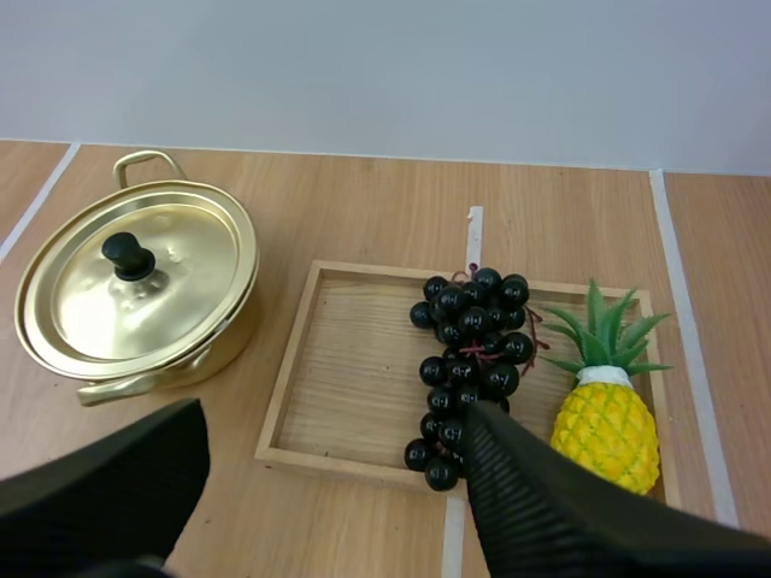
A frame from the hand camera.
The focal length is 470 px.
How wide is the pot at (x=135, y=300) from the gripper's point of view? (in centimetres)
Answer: 16.8 centimeters
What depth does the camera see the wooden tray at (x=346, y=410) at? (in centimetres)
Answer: 33.4 centimeters
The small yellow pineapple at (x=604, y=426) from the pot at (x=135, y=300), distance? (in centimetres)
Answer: 30.6 centimeters
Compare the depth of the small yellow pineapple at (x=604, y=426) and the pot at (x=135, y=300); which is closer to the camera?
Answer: the small yellow pineapple
